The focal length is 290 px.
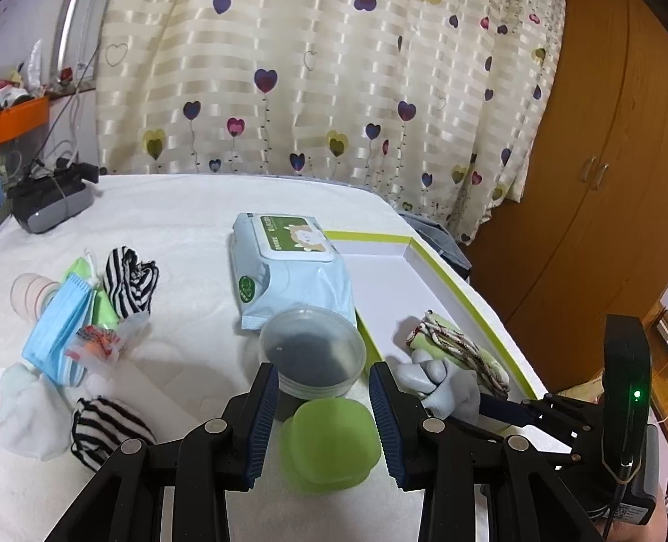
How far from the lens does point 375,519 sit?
138 millimetres

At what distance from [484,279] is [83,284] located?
1.20 metres

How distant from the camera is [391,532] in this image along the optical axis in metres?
0.13

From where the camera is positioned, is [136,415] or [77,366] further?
[77,366]

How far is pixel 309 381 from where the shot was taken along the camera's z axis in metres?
0.16

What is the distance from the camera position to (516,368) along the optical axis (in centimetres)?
24.2

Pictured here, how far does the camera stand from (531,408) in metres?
0.17

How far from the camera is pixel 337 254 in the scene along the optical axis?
255 mm

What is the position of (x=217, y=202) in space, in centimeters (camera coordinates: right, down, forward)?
(-18.0, -10.9, 41.7)

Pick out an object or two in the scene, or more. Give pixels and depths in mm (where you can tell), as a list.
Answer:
- white crumpled cloth [27,408]
- blue face mask [61,325]
- lime-green round lidded jar [329,443]: 127 mm

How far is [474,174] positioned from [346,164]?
483mm

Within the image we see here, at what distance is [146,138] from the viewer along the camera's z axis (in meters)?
0.50

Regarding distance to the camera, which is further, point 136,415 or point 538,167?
point 538,167

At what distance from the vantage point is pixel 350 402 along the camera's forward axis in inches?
5.88

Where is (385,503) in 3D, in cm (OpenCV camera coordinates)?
(3.7, 15.6, 14.8)

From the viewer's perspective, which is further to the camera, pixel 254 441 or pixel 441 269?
pixel 441 269

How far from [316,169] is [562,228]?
81.6 cm

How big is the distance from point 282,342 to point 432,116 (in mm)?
860
